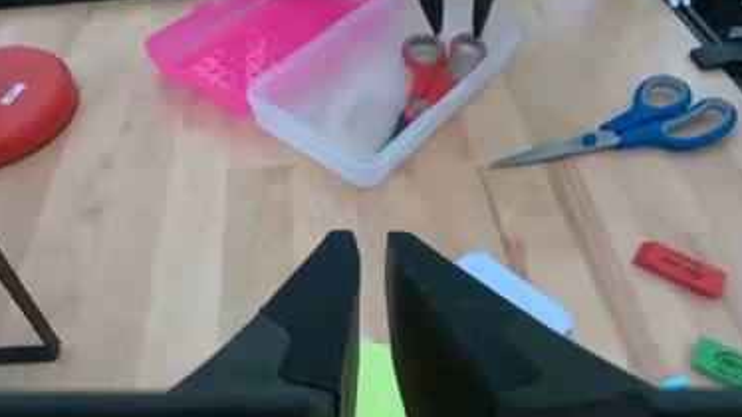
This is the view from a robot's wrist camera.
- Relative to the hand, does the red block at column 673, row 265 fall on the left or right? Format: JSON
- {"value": "right"}
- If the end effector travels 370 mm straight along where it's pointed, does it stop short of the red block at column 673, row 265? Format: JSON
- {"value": false}
